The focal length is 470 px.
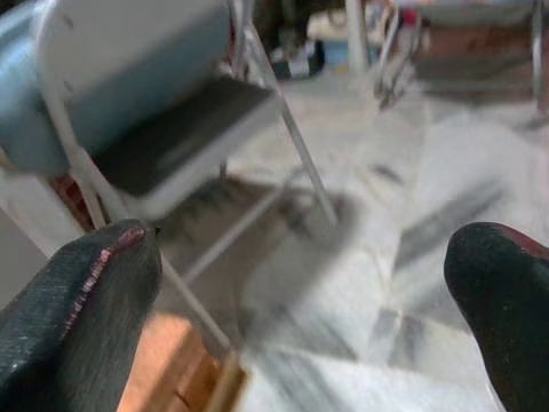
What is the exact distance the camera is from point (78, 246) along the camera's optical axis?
0.255 ft

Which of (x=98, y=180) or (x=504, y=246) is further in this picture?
(x=98, y=180)

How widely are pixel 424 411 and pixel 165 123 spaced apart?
67.8cm

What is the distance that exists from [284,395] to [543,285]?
0.838 metres

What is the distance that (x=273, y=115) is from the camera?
0.902m

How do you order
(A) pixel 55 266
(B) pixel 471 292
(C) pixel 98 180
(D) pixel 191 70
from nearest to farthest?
(A) pixel 55 266
(B) pixel 471 292
(C) pixel 98 180
(D) pixel 191 70

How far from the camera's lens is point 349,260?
102.7cm

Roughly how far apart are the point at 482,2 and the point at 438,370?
0.799m

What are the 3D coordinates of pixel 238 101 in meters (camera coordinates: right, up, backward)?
(-0.068, 0.195, -0.880)

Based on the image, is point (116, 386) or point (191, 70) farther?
point (191, 70)

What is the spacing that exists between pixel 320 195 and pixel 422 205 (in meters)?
0.245

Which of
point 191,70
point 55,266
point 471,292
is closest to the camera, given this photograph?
point 55,266

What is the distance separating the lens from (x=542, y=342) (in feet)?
0.229

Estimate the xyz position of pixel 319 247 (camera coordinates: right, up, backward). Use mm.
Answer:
(103, -97, -1076)

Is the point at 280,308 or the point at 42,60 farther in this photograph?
the point at 280,308

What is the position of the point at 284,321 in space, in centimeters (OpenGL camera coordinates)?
(1.9, -23.6, -95.3)

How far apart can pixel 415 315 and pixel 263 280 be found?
1.105ft

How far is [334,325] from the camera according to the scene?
918 millimetres

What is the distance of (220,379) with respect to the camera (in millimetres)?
845

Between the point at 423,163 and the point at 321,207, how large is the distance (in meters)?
0.291

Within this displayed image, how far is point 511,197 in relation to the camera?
104.4cm

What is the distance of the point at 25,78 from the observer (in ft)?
1.983

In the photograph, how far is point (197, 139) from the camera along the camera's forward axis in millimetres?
819
